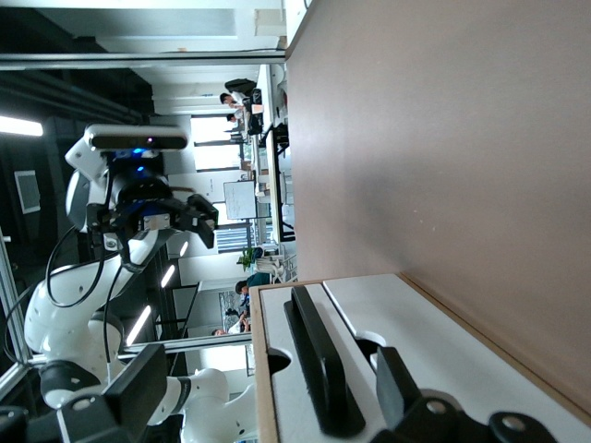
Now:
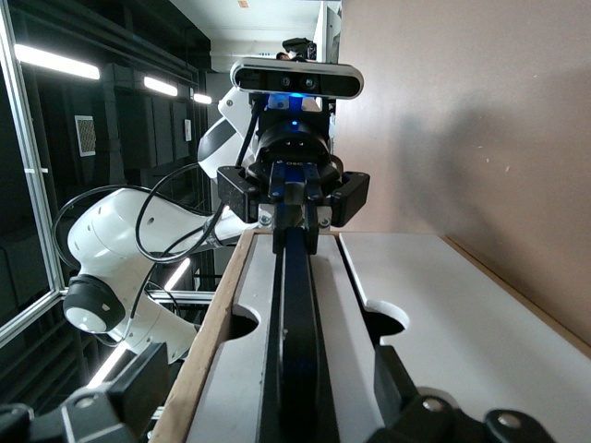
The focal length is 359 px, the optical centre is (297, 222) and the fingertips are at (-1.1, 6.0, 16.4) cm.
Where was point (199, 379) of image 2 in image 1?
[270, 397]
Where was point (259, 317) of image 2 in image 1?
[289, 354]
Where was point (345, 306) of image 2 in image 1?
[343, 338]
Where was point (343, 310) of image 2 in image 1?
[343, 340]
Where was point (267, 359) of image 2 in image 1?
[306, 379]
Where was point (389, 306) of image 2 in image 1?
[371, 334]
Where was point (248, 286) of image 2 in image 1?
[273, 333]
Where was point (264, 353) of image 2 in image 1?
[303, 376]
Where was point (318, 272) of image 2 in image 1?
[321, 315]
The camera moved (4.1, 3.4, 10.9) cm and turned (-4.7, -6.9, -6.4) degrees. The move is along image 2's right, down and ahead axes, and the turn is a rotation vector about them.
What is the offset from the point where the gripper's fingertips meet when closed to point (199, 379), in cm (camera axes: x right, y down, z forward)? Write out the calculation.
Match in image 1: (270, 397)
Lens distortion: small
With the camera's turn undone = (270, 397) rotated by (4.7, 6.9, 6.4) degrees = (296, 360)
Disparity in x = 296 - 199 = 97 px
Pixels from centre = 296 - 297 = -1 px
Depth = (focal length × move right - pixels from centre × move ahead) / disparity = (359 × 4.1 - (-1) × 10.9) / 97 = (1471.9 - (-10.9)) / 97 = 1482.8 / 97 = 15.3 cm
Right of the camera = (x - centre x) × depth / focal length = (199 - 297) × 15.3 / 359 = -4.2 cm
Down from the camera = (y - centre y) × depth / focal length = (379 - 222) × 15.3 / 359 = 6.7 cm
Offset = (right, down, depth) - fingertips = (-4.2, 6.7, 15.3) - (-1.1, 6.0, 16.4) = (-3.1, 0.7, -1.1) cm
Between the fingers? maybe
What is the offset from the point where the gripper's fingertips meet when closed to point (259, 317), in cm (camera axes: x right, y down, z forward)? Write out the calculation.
Match in image 1: (289, 354)
Lens distortion: small
With the camera's turn undone = (289, 354) rotated by (4.7, 6.9, 6.4) degrees = (319, 322)
Disparity in x = 319 - 259 = 60 px
Pixels from centre = 319 - 297 = 22 px
Depth = (focal length × move right - pixels from centre × move ahead) / disparity = (359 × 4.1 - 22 × 10.9) / 60 = (1471.9 - 239.8) / 60 = 1232.1 / 60 = 20.5 cm
Right of the camera = (x - centre x) × depth / focal length = (259 - 297) × 20.5 / 359 = -2.2 cm
Down from the camera = (y - centre y) × depth / focal length = (317 - 222) × 20.5 / 359 = 5.4 cm
Offset = (right, down, depth) - fingertips = (-2.2, 5.4, 20.5) - (-1.1, 6.0, 16.4) = (-1.1, -0.6, 4.1) cm
Between the fingers? no
